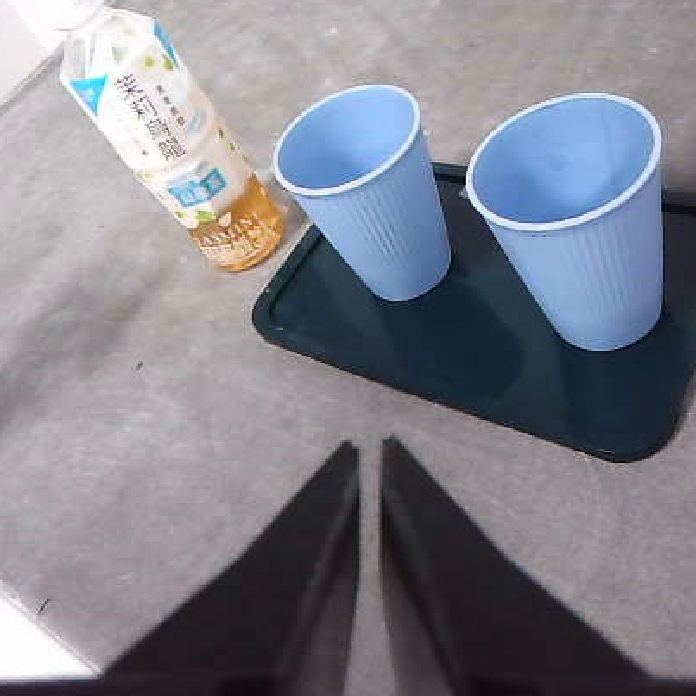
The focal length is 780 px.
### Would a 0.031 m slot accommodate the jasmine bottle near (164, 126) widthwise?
No.

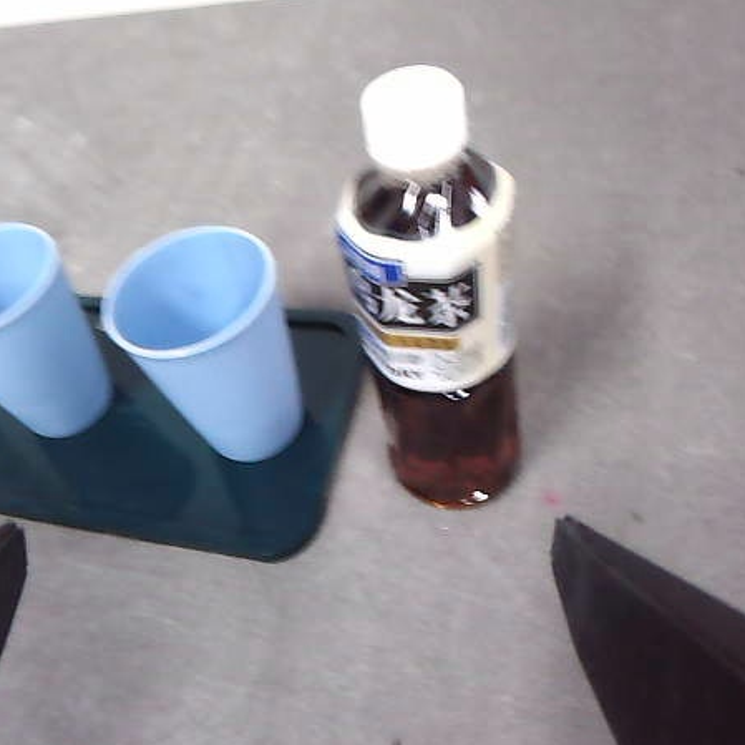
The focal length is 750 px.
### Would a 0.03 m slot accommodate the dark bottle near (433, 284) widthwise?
No.

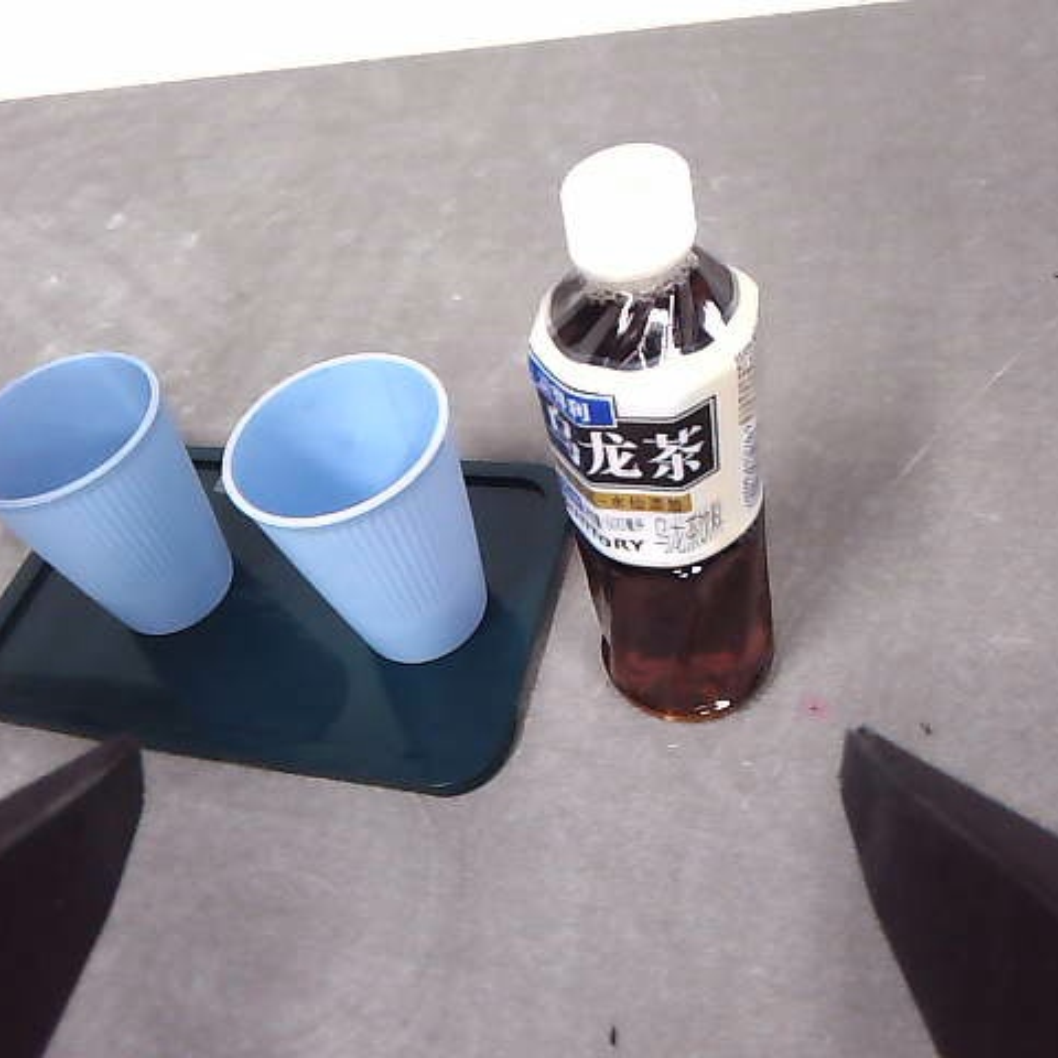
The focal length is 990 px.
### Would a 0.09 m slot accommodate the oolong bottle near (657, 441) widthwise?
Yes.

